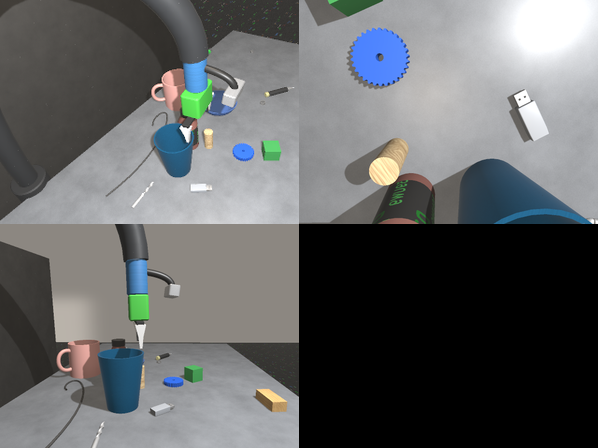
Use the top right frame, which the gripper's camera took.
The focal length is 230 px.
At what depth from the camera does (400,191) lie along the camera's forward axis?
0.598 ft

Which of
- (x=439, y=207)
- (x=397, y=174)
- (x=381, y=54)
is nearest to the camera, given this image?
(x=397, y=174)

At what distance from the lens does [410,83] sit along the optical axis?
204 mm

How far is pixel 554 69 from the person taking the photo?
20.8 cm

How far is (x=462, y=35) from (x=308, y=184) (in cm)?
20.0

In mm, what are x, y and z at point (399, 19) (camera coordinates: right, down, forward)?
(-42, -80, 196)

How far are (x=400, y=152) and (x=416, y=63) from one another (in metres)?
0.080

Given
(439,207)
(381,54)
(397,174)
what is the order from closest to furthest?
(397,174)
(381,54)
(439,207)

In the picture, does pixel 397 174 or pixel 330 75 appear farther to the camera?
pixel 330 75

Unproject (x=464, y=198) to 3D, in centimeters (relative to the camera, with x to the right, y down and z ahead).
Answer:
(1.2, 6.5, 16.8)

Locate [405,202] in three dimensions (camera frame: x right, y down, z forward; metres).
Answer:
(-0.031, 0.066, 0.165)

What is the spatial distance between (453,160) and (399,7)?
0.480ft

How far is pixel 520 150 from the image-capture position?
0.218 metres

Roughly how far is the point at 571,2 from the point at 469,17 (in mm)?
92

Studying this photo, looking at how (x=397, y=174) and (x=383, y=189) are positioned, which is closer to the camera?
(x=397, y=174)

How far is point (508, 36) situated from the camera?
20.2 centimetres

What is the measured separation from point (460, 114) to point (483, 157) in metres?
0.047

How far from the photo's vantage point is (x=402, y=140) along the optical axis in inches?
8.13

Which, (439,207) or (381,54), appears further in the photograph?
(439,207)

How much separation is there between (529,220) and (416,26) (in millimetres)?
194

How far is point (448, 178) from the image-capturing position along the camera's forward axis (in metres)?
0.219

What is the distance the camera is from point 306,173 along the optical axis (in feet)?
0.695

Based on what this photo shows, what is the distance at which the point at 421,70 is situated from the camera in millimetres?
203
